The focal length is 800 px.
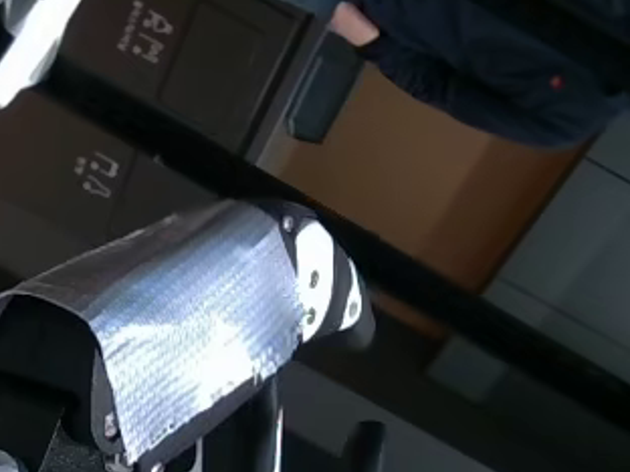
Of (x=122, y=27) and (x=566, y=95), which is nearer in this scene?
(x=566, y=95)

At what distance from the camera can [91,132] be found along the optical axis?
2115 millimetres

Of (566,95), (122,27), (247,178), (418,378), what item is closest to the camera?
(247,178)

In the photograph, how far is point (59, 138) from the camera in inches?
83.98

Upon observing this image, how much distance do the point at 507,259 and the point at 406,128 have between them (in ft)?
1.490

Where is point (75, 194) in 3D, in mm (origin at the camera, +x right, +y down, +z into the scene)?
(-668, -117, 2180)

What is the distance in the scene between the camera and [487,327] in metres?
0.831

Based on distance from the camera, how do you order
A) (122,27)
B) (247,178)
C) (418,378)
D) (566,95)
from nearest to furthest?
(247,178)
(566,95)
(122,27)
(418,378)

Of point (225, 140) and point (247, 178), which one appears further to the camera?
point (225, 140)

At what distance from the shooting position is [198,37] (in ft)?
6.266

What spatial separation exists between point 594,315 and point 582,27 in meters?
1.674

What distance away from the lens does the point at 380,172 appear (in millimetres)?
2297

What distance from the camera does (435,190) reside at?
228.9 cm

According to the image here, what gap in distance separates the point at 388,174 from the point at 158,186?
64.6 centimetres

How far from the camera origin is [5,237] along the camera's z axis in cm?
226.5

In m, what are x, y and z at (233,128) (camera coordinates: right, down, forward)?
(-0.205, -0.262, 1.979)

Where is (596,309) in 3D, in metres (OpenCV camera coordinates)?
(0.766, 0.208, 2.260)

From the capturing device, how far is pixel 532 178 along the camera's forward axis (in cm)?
222.6

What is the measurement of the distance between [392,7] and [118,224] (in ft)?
3.812

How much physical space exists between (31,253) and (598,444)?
1806 mm

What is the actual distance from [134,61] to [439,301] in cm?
135.3

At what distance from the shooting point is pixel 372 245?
0.827m

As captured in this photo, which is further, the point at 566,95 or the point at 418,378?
the point at 418,378
